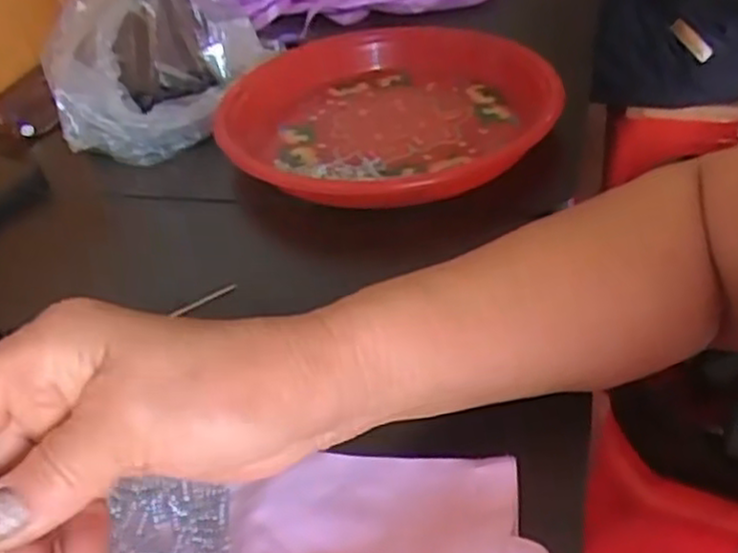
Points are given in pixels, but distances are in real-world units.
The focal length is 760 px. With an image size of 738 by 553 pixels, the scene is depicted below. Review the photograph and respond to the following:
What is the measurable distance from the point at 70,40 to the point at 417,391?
37.3 cm

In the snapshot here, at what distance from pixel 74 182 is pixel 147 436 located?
1.284 feet

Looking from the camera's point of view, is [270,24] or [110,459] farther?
[270,24]

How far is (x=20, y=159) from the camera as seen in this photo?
585mm

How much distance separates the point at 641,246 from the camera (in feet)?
1.046

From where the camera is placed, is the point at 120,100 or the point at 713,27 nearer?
the point at 120,100

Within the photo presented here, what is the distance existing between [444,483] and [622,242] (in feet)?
0.425

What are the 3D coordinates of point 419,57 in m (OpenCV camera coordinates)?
(0.042, -0.174, 0.625)

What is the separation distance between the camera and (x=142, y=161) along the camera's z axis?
57.8 cm

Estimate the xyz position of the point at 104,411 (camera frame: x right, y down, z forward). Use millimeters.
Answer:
(-76, 40, 229)

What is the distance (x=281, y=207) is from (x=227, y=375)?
0.286 m

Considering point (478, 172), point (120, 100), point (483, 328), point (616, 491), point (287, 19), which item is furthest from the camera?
point (287, 19)

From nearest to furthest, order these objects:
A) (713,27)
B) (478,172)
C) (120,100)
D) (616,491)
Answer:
1. (478,172)
2. (120,100)
3. (616,491)
4. (713,27)

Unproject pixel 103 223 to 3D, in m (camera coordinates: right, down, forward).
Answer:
(-0.179, -0.034, 0.547)

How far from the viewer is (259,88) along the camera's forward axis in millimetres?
579

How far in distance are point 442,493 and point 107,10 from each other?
1.417 feet

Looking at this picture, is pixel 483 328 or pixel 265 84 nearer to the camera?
pixel 483 328

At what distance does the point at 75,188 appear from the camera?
574 millimetres

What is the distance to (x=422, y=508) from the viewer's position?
0.304m

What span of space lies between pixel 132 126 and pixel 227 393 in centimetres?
35.0

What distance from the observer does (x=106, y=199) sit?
21.78 inches

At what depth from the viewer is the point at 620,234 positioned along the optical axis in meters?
0.328

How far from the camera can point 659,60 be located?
1155 mm
